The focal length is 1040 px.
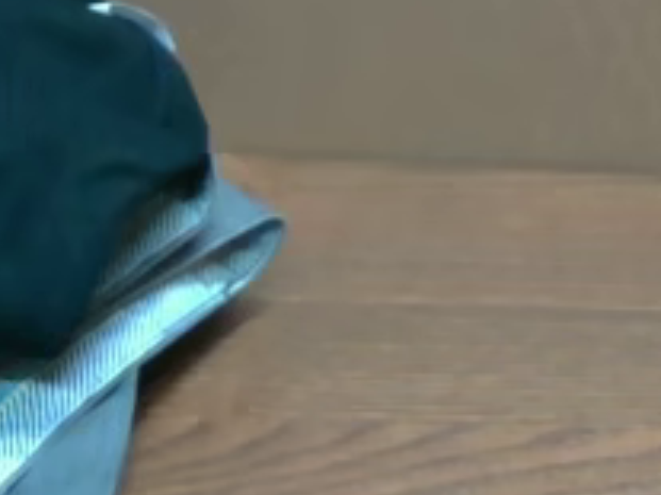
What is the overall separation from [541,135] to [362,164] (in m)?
0.108

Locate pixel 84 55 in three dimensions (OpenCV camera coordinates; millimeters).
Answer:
(-83, -67, 393)

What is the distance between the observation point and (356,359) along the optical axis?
17.49 inches

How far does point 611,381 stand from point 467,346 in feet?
0.212

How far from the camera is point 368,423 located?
40.3 centimetres

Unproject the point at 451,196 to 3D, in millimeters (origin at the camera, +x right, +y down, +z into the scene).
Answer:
(70, -29, 592)

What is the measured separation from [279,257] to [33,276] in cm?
20.6

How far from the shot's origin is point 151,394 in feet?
1.383

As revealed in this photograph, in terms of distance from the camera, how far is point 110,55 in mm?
397

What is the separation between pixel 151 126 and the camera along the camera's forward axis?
380mm

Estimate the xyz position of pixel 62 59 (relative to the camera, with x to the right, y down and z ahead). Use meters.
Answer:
(-0.089, -0.064, 0.389)

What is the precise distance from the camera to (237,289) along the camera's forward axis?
1.459 ft

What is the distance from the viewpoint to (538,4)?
0.584m

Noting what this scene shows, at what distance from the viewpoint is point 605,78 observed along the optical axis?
60.1 cm

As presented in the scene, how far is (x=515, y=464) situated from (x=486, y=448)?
14mm

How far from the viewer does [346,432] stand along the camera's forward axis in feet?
1.310

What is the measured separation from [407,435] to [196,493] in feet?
0.261
